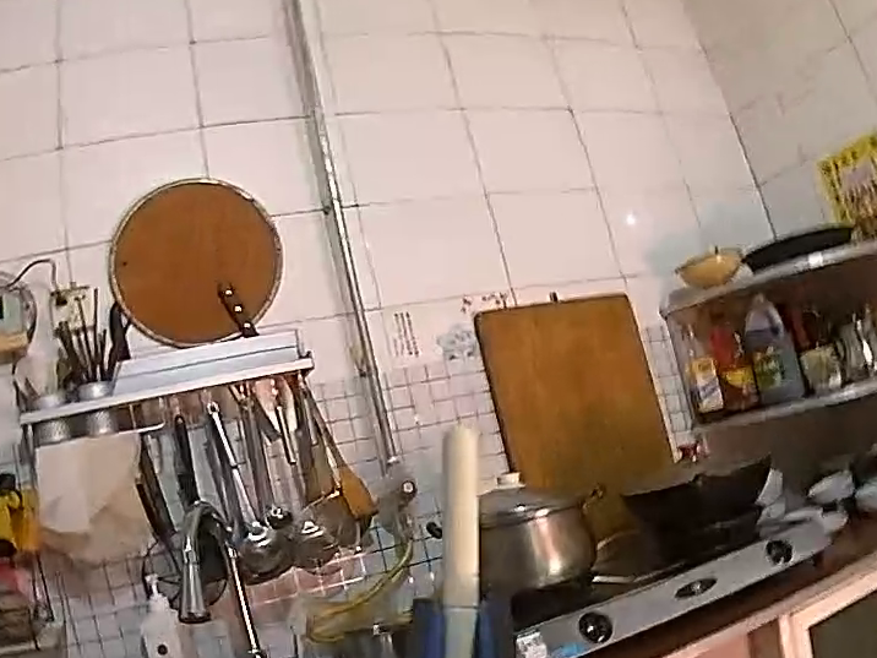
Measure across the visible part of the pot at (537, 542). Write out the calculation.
True size ≈ 17.1 cm
Opposite edges: (533, 591), (539, 490)
Apparent size = √((539 - 533)² + (591 - 490)²) = 101 px
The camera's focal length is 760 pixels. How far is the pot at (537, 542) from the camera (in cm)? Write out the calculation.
Depth = focal length · true size / apparent size = 760 · 17.1 / 101 = 128.7 cm
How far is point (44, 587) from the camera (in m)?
1.289
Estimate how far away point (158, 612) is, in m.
1.325
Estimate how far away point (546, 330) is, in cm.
176.2
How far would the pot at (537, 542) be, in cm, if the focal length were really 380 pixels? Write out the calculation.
Depth = focal length · true size / apparent size = 380 · 17.1 / 101 = 64.3 cm
